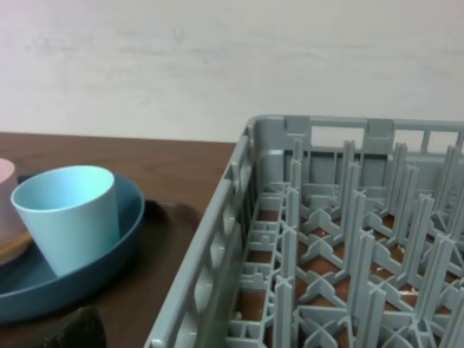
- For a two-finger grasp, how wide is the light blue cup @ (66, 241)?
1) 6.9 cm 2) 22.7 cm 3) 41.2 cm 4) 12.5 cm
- 1
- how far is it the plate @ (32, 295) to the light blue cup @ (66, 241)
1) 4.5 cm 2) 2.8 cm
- 1
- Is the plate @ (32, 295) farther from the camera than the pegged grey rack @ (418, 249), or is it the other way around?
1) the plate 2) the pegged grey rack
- 2
